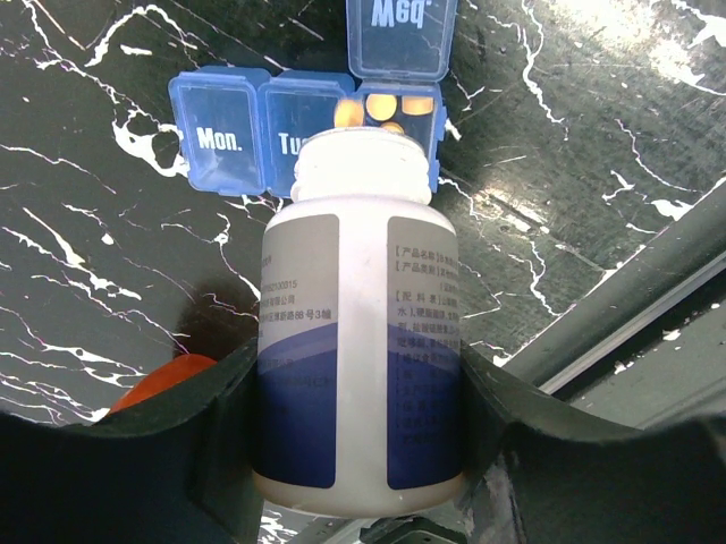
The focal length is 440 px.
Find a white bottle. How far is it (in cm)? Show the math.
Position in the image: (359, 363)
Edge pixels: (358, 128), (358, 517)
Apparent span = 517 - 128 = 389 px
Actual span: about 8.2 cm
Depth = focal length * actual span / apparent span = 440 * 8.2 / 389 = 9.3 cm
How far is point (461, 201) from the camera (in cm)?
17.0
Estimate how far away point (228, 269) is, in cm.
20.6
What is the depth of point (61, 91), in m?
0.165
